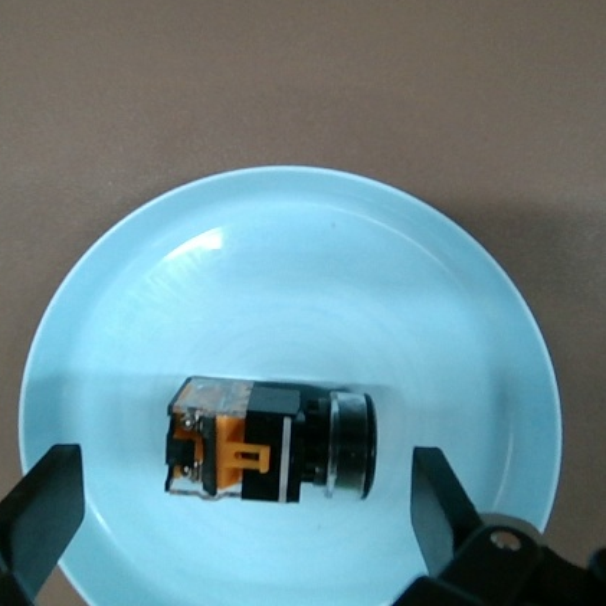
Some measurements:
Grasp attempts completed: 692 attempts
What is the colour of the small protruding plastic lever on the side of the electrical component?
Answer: The lever is orange.
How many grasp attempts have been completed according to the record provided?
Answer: A total of 692 attempts have been completed.
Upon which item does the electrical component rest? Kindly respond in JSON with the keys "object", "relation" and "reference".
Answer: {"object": "electrical component", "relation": "on", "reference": "plate"}
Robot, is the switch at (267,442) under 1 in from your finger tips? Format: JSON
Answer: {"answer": true}
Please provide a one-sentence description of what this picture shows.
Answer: A switch-like electrical component with black, orange and clear parts lies on a light blue plate on a brown surface, with two dark gripper fingers visible at the lower edges.
